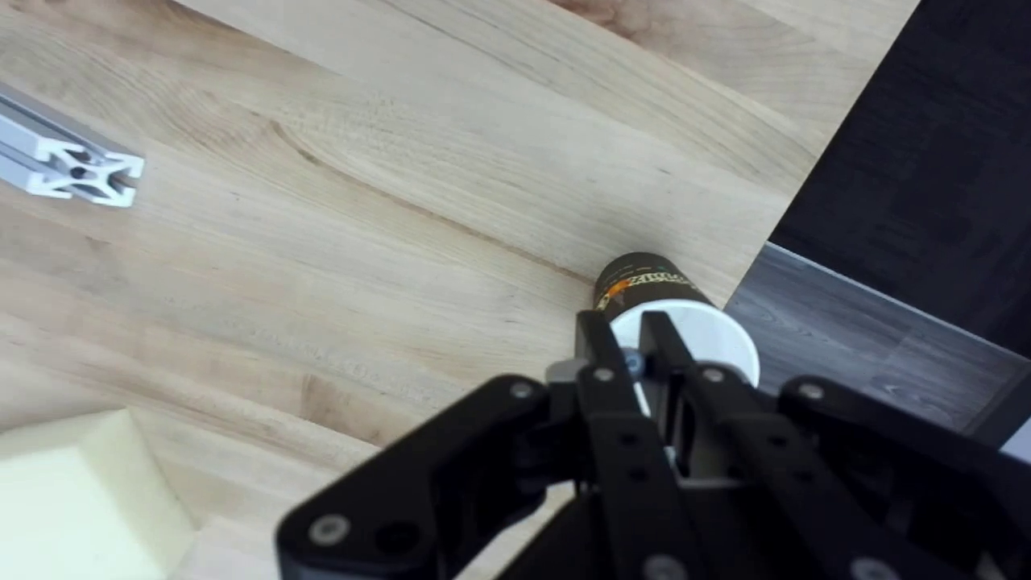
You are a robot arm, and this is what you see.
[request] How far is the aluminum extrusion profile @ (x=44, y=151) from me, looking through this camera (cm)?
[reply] Around 34.3 cm.
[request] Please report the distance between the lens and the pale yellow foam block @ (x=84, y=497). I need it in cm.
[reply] Close to 42.8 cm.
